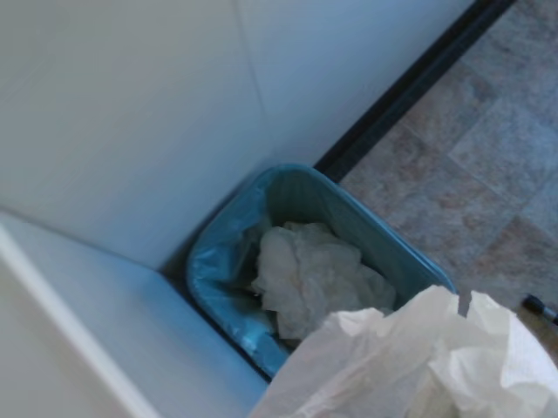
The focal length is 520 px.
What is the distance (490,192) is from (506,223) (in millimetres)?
74

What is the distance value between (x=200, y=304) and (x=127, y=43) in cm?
43.7

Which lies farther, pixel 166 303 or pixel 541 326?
pixel 541 326

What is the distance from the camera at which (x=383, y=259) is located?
85.7cm

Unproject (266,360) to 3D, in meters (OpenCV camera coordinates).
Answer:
(-0.028, 0.206, 0.730)

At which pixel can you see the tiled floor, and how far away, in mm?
[497, 147], 1151 mm

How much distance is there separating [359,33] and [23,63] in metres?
0.53

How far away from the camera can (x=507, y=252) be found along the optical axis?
1.09 meters

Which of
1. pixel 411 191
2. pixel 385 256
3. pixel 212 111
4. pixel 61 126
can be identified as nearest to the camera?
pixel 61 126

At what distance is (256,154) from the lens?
78.1cm

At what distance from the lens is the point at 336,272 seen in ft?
3.05

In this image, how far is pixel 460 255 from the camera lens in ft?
3.61

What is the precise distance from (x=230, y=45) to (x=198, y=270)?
14.52 inches

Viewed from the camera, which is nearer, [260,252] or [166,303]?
[166,303]

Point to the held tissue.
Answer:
(418, 367)

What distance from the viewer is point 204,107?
564 mm

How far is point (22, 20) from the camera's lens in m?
0.32

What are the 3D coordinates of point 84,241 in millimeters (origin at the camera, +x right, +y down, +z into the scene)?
(-217, 32, 565)

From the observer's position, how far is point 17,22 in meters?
0.32
